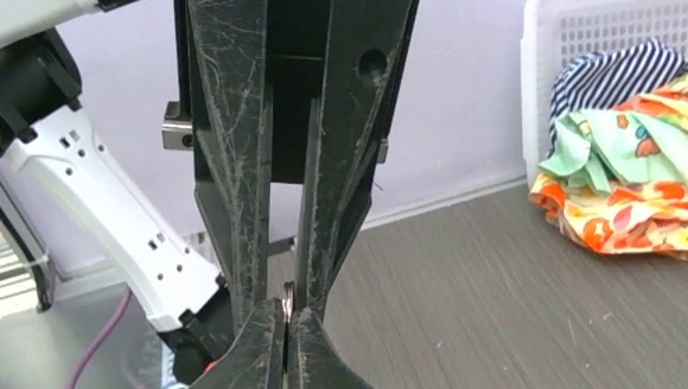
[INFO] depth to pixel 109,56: 27.0 inches.
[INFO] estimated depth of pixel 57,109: 17.8 inches.
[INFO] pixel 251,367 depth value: 3.9 inches.
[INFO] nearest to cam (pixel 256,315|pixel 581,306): Pixel 256,315.
